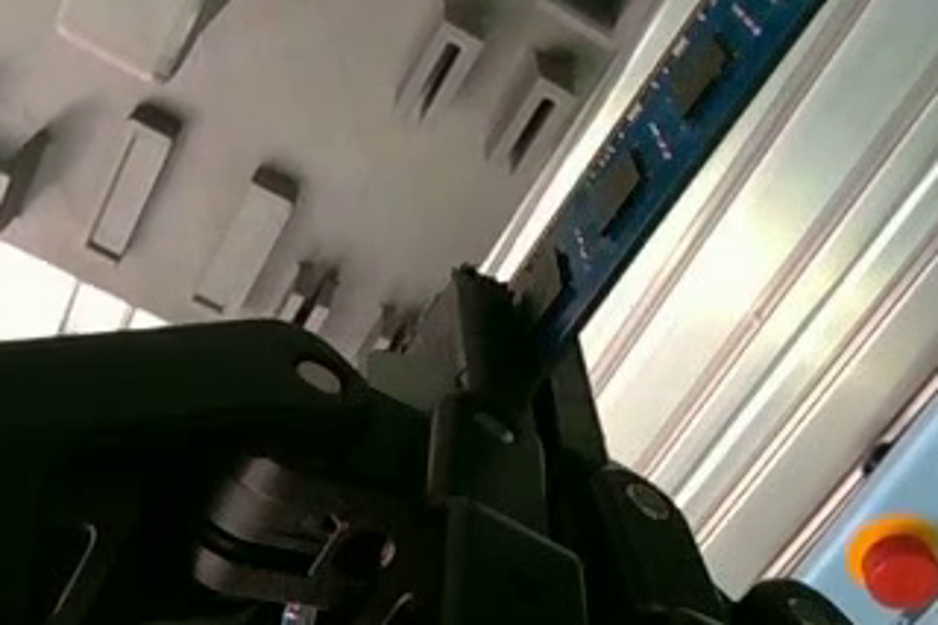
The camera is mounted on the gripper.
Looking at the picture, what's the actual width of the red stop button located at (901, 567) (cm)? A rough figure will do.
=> About 3 centimetres.
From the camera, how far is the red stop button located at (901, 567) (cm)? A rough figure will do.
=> The depth is 45 centimetres.
